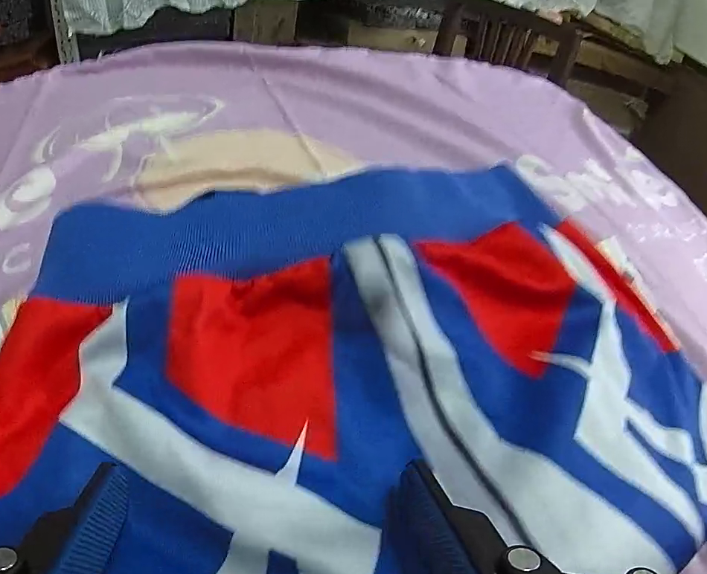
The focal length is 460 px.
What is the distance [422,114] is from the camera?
1.332ft

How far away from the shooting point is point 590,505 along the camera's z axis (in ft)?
0.363

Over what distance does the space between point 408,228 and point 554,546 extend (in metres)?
0.123

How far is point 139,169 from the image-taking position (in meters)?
0.272

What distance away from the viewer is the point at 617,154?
1.534ft

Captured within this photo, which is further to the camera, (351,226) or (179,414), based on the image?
(351,226)

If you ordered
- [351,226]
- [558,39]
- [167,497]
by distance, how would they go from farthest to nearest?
1. [558,39]
2. [351,226]
3. [167,497]

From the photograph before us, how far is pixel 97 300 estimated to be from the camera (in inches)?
5.60

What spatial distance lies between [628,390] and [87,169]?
331 millimetres

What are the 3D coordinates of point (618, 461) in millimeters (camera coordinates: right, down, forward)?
(90, 52, 124)

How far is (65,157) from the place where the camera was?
27.9 centimetres

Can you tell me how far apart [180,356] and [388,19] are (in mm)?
1165

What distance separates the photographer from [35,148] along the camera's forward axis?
29.0 centimetres

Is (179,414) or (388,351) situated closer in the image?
(179,414)

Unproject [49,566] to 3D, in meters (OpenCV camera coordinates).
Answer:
(-0.052, 0.049, 0.056)

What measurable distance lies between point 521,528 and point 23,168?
0.363m

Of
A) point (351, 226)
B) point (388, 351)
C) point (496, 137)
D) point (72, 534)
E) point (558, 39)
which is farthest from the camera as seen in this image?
point (558, 39)

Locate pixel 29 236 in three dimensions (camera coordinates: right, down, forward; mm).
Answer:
(-180, -35, 211)

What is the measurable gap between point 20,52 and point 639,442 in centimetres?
126.2

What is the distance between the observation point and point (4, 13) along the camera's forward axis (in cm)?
75.2

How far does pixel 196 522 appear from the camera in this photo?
0.330ft

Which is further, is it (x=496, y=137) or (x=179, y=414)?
(x=496, y=137)
